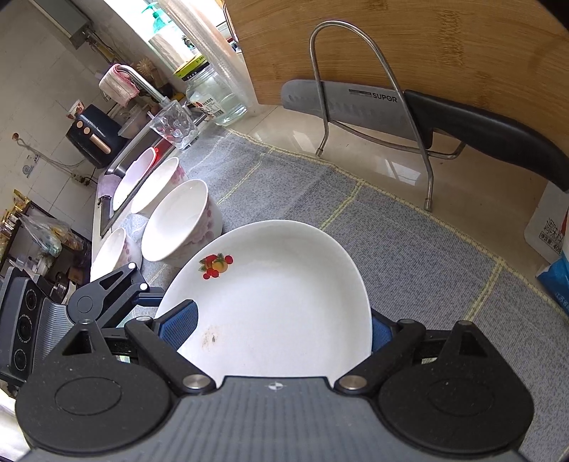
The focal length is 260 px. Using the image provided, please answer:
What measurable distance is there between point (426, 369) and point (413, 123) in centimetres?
16.9

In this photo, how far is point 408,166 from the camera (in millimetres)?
222

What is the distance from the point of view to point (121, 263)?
32.9 cm

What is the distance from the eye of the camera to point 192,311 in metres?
0.130

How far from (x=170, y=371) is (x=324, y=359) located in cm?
8.9

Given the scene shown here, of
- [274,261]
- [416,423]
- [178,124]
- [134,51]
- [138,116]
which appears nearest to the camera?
[416,423]

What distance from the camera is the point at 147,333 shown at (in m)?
0.081

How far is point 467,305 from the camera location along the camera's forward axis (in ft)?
0.465

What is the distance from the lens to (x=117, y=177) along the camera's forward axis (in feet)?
3.214

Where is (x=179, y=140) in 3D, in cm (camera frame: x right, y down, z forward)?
(-20.6, -22.2, 51.1)

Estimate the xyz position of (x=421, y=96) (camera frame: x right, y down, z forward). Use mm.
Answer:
(99, -99, 138)

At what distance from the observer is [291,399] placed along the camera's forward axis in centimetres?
5.2

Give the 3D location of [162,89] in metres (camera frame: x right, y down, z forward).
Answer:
(-0.474, -0.646, 0.899)

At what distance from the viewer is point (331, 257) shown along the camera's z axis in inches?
5.55

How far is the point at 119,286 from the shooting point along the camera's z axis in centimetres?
21.7

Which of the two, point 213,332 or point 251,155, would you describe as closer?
point 213,332

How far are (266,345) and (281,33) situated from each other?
282 millimetres

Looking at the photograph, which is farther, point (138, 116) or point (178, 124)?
point (138, 116)

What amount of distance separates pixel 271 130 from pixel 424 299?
32.5 centimetres

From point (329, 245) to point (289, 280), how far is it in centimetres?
3.6

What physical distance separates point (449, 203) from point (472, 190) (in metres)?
0.028

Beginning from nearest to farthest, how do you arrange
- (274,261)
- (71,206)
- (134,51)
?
1. (274,261)
2. (134,51)
3. (71,206)

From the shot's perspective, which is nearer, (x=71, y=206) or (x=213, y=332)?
(x=213, y=332)
